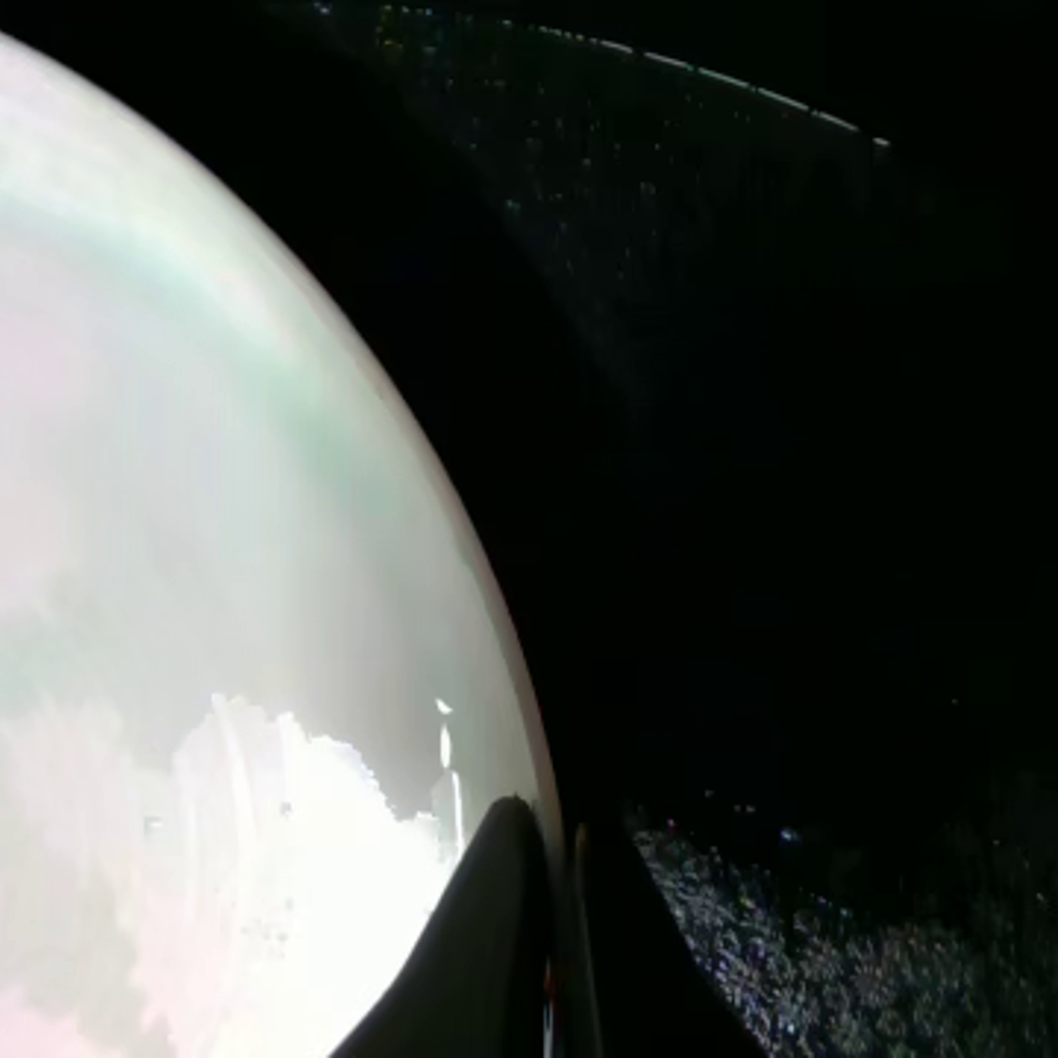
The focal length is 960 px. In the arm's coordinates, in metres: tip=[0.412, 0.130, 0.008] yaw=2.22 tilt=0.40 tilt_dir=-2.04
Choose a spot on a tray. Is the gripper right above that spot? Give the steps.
Tray: pixel (1015, 530)
Spot straight below the gripper: (553, 829)
Error right in the picture ≈ 0.047 m
Error up in the picture ≈ 0.035 m
Picture right, in the arm's axes = (cos(yaw), sin(yaw)) = (cos(2.22), sin(2.22)) = (-0.605, 0.797)
Picture up, in the arm's axes = (-sin(yaw), cos(yaw)) = (-0.797, -0.605)
Move = error right · picture right + error up · picture up = 0.047 · (-0.605, 0.797) + 0.035 · (-0.797, -0.605) = (-0.056, 0.016) m
Goal = tip + move = (0.412, 0.130) + (-0.056, 0.016) = (0.356, 0.146) m
Distance to move = √((-0.056)² + 0.016²) = 0.058 m
Lined up (within 0.02 m)? 0.058 ≥ 0.02, so no
